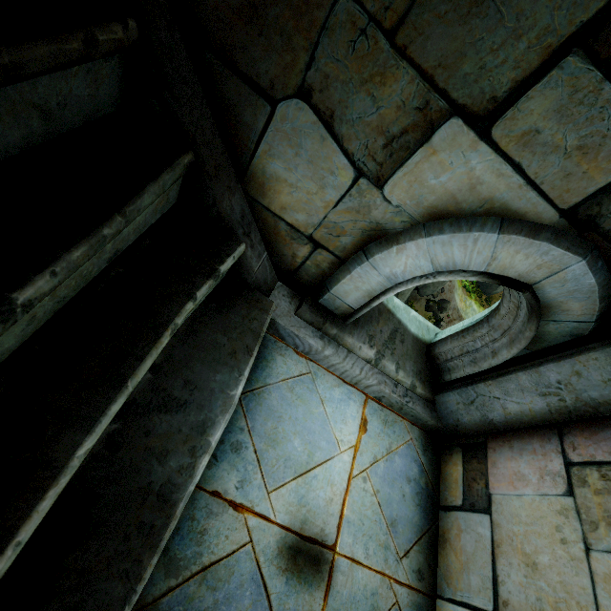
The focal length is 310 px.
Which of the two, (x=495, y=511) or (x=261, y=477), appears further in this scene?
(x=495, y=511)

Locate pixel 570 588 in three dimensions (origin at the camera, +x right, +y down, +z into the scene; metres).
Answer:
(1.12, 1.20, 1.30)

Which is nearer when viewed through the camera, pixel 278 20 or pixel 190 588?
pixel 278 20

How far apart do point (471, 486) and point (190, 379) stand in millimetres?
1811

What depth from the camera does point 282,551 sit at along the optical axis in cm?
143

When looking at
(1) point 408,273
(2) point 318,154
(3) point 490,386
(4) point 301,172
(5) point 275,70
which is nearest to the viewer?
(5) point 275,70

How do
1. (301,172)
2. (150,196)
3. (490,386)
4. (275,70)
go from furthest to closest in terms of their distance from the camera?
(490,386) > (301,172) > (275,70) > (150,196)

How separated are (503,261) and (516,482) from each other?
1246 mm

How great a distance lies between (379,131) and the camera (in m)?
1.23

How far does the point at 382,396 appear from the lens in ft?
6.80

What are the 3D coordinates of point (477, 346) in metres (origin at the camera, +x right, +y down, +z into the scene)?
(1.12, 0.26, 1.99)

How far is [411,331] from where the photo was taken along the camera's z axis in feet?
7.77

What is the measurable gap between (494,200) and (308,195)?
819mm

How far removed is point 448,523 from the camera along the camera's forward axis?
1880mm

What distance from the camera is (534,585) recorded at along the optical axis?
4.58 feet

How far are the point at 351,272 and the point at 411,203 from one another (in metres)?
0.50

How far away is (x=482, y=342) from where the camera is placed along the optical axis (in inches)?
77.4

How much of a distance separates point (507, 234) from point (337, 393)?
4.23 feet

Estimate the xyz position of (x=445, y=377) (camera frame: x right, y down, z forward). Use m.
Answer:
(0.98, 0.50, 2.14)

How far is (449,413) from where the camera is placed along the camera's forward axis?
2.08 meters

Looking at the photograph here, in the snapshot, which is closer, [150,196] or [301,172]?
[150,196]

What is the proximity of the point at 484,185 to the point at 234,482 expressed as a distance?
5.66ft

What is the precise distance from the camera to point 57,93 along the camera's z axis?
0.86 metres
